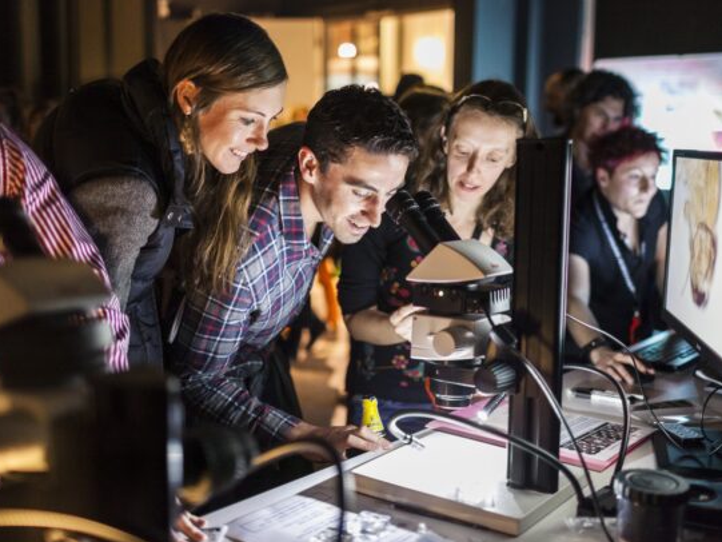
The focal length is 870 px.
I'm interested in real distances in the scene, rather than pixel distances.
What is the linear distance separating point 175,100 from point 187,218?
0.75ft

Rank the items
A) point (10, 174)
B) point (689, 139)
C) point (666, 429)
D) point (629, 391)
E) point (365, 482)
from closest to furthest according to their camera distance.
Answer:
point (10, 174)
point (365, 482)
point (666, 429)
point (629, 391)
point (689, 139)

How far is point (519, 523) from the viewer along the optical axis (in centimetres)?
116

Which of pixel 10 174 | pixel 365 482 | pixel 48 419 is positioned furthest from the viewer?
pixel 365 482

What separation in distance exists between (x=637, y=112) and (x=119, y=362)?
2858 millimetres

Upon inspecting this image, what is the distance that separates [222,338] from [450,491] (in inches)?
22.6

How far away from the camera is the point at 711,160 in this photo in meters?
1.52

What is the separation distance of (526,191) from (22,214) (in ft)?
2.48

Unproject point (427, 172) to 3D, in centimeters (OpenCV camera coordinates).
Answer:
(17, -24, 217)

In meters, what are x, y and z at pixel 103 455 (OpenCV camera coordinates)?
(-0.19, 0.14, 0.64)

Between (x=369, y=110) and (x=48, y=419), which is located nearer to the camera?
(x=48, y=419)

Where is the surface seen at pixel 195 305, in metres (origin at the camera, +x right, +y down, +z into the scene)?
(-0.31, 0.06, 1.64)

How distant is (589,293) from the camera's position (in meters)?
2.51

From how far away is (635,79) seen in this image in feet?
15.8

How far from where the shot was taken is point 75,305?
61 cm

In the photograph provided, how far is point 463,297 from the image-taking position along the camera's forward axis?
3.90ft

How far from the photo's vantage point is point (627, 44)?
4949 millimetres

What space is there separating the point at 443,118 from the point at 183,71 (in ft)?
2.47

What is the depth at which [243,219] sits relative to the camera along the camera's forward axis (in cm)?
168

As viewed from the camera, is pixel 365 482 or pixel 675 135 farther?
pixel 675 135

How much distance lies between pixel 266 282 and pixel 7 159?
652mm

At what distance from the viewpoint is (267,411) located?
1.64 metres

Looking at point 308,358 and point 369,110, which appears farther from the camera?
point 308,358
